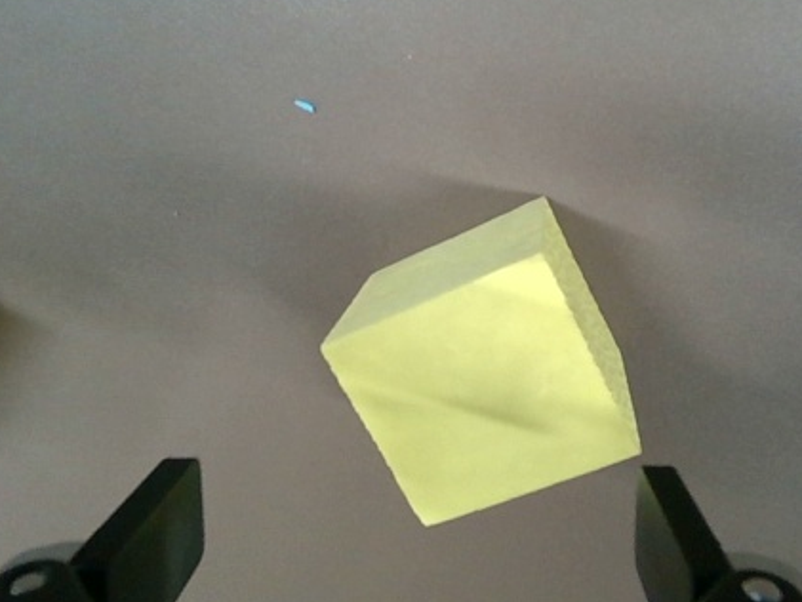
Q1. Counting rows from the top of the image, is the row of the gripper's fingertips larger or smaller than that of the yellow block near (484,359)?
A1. Larger

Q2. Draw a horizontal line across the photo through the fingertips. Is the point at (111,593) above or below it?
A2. Below

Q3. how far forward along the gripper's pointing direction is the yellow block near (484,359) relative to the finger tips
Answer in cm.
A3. Around 2.5cm

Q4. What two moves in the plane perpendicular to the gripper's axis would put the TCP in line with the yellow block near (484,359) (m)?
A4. 0.015m to the right, 0.026m up

